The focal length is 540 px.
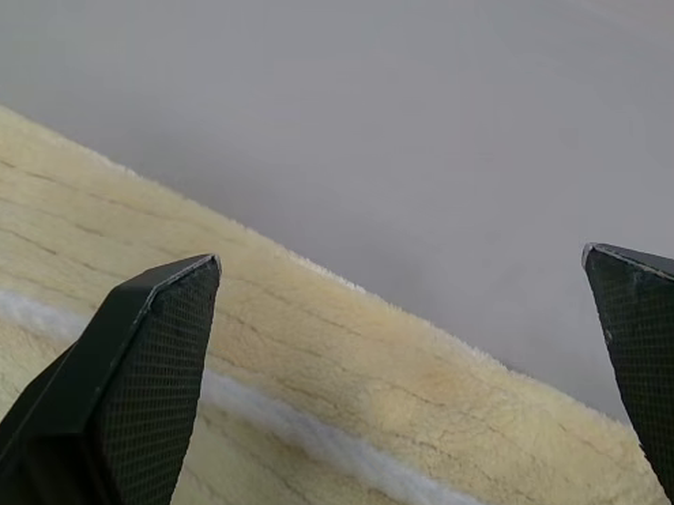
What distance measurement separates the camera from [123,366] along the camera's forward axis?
65 millimetres

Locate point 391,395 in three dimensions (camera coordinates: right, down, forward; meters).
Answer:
(0.014, 0.035, 0.133)

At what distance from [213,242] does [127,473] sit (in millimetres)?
100

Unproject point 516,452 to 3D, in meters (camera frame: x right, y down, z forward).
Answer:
(0.042, 0.047, 0.125)

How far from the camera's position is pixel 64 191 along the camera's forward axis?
0.540ft

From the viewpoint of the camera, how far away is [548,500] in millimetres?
119

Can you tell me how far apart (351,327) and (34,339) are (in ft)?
0.273

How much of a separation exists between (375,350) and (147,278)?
73 mm

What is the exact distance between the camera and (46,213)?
159mm

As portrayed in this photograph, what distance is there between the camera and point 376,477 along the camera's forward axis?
0.409 ft

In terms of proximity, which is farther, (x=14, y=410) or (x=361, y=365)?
(x=361, y=365)

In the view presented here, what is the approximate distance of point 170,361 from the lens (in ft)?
0.261

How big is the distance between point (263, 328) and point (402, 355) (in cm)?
3.7

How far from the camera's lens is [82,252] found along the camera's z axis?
15.3 centimetres

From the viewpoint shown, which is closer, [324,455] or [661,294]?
[661,294]

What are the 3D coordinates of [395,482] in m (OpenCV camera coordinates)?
(0.014, 0.053, 0.123)

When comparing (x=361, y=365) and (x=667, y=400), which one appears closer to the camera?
(x=667, y=400)

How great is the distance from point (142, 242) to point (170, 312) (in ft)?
0.275

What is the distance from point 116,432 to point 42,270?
104 mm

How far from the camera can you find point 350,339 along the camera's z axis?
0.469 feet

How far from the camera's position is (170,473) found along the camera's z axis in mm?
79
